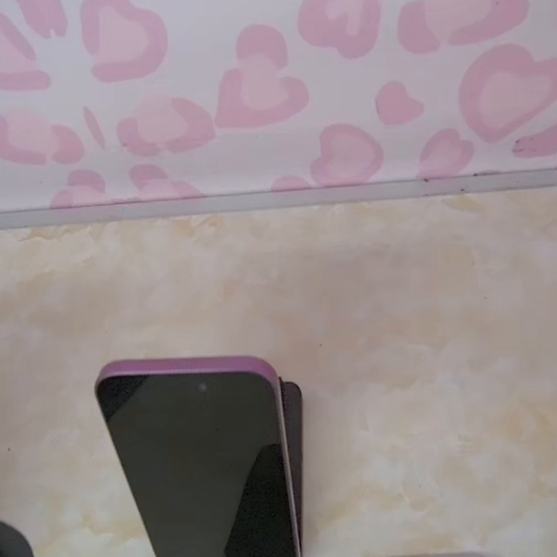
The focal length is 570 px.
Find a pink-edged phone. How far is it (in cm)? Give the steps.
Position in the image: (198, 477)
Edge pixels: (127, 481), (300, 481)
Size in pixels = 300 − 127 = 173 px
Real size ≈ 7.5 cm
Depth = focal length × real size / size in pixels = 570 × 7.5 / 173 = 24.7 cm
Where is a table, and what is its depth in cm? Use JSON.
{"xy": [430, 300], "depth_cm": 38.8}
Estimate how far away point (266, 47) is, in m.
0.378
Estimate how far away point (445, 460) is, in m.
0.334
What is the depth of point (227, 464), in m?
0.236
